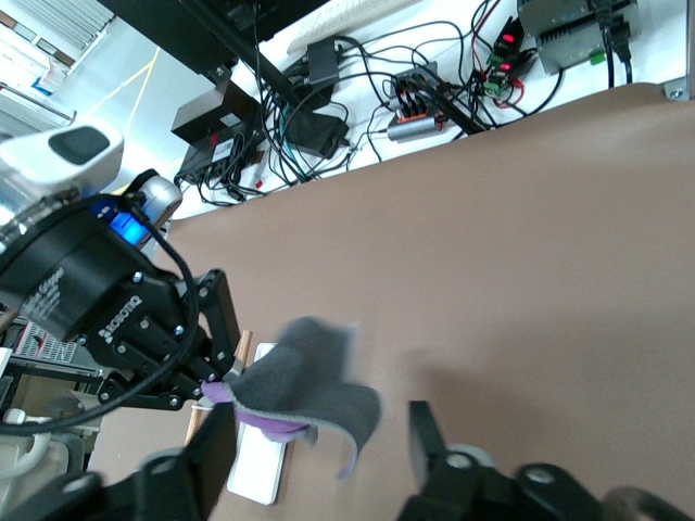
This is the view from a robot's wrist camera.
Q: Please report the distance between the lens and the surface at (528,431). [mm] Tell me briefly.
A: Relative to the camera, the surface at (528,431) sits at a depth of 452mm.
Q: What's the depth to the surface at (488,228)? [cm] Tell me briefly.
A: Seen from the camera, the surface at (488,228) lies at a depth of 57.3cm.
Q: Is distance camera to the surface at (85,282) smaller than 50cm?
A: Yes.
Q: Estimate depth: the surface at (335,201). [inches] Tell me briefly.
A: The distance from the camera to the surface at (335,201) is 30.9in.
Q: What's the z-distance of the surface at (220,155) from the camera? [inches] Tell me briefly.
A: The depth of the surface at (220,155) is 40.4in.
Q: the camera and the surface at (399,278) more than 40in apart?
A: No.
